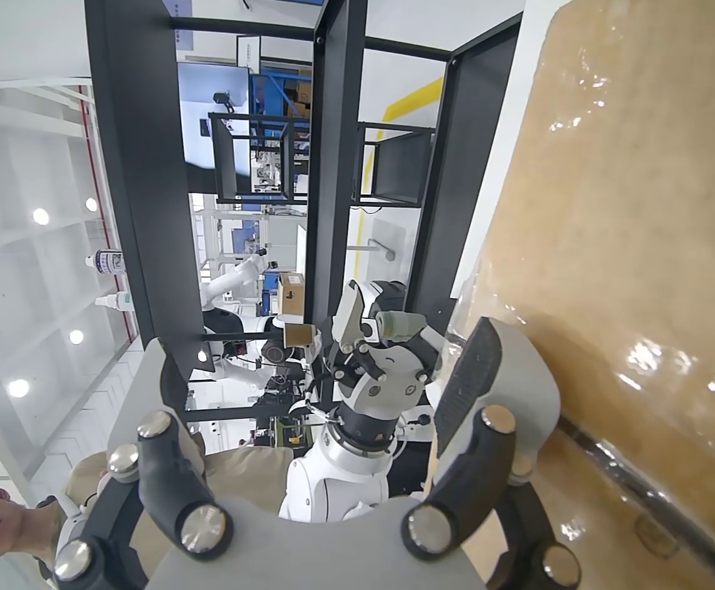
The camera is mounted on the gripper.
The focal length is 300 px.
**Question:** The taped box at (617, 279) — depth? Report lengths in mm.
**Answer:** 86 millimetres.

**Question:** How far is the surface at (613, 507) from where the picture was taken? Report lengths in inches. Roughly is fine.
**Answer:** 3 inches.

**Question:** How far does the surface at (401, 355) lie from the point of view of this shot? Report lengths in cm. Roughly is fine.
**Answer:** 28 centimetres.

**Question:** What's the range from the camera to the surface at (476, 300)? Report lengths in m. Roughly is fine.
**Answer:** 0.14 metres.

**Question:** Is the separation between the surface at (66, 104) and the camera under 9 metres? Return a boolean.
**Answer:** True

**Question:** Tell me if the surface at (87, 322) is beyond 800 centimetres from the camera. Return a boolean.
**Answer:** False

